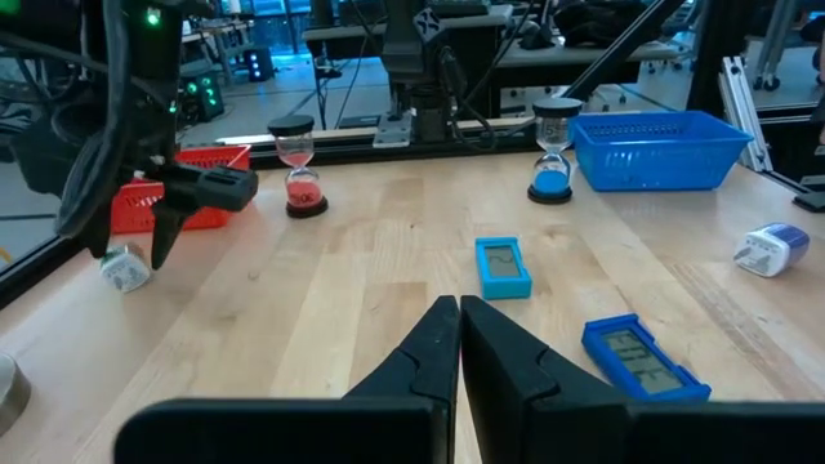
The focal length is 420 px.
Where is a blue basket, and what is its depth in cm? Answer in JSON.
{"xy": [646, 150], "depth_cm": 41.3}
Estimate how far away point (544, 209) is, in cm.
42.4
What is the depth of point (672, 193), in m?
0.433
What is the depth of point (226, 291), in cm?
33.8
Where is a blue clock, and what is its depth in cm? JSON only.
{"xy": [503, 271], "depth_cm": 31.6}
